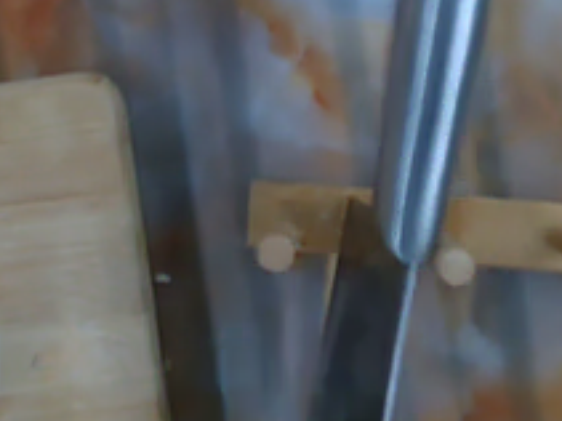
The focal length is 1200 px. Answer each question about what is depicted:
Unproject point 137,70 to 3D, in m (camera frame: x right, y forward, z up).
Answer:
(-0.048, 0.399, 0.047)

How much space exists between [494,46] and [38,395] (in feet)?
0.611

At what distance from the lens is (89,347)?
38.8 centimetres

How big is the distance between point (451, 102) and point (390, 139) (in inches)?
0.72

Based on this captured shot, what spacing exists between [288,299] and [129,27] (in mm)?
105

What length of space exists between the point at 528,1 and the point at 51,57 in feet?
0.523

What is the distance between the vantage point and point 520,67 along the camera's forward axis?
39.4 cm

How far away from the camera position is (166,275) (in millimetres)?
403

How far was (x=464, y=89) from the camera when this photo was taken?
303 millimetres

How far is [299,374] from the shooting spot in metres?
0.404

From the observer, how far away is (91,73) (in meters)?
0.396

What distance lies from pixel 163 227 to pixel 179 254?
0.010 metres

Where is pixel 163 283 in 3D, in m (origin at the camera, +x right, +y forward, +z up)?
(-0.039, 0.404, -0.024)

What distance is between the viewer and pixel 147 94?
399mm

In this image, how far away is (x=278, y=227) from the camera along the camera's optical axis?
1.261ft

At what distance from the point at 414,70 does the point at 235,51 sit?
0.353 ft

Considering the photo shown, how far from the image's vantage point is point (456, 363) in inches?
15.84

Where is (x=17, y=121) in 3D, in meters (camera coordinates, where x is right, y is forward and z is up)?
(-0.085, 0.385, 0.029)
